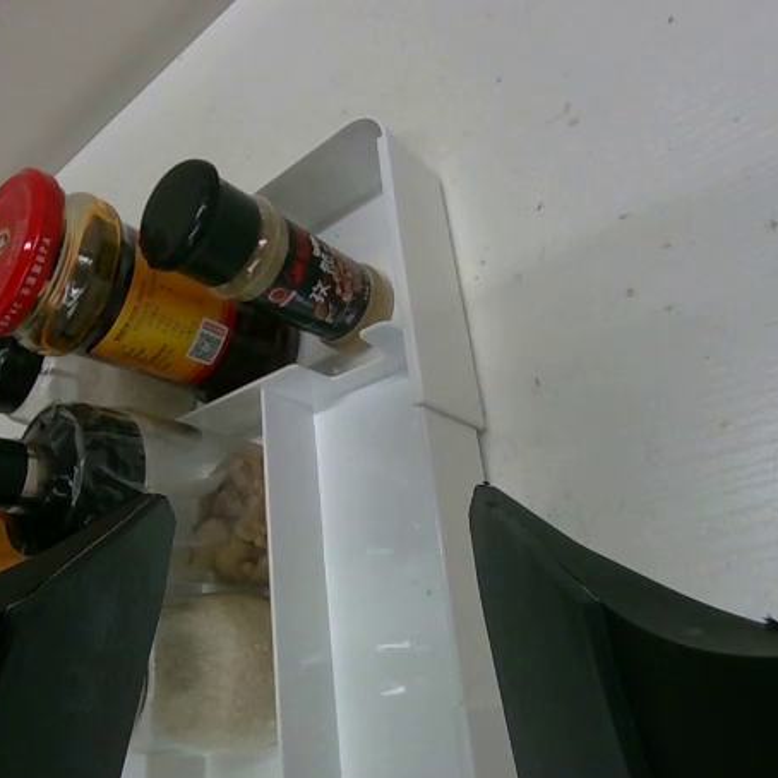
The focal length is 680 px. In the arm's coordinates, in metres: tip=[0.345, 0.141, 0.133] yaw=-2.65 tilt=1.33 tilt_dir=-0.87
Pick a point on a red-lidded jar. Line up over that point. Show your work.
Red-lidded jar: at (55, 273)
Spot straight below the gripper: (546, 564)
Error right in the image ≈ -0.109 m
Error up in the image ≈ 0.101 m
Image right, in the arm's axes = (cos(yaw), sin(yaw)) = (cos(-2.65), sin(-2.65)) = (-0.882, -0.472)
Image up, in the arm's axes = (-sin(yaw), cos(yaw)) = (0.472, -0.882)
Move = error right × image right + error up × image up = -0.109 × (-0.882, -0.472) + 0.101 × (0.472, -0.882) = (0.144, -0.038) m
New position = tip + move = (0.345, 0.141) + (0.144, -0.038) = (0.489, 0.103) m
Length of the move = √(0.144² + (-0.038)²) = 0.149 m
Lined up before moving (within 0.02 m)? 0.149 ≥ 0.02, so no
